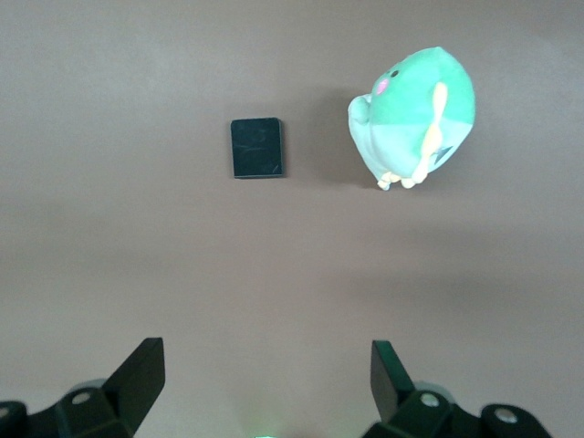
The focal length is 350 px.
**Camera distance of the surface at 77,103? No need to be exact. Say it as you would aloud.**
fifty-one centimetres

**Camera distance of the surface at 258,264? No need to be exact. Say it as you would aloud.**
fifty-six centimetres

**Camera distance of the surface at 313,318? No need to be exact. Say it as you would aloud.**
fifty-eight centimetres

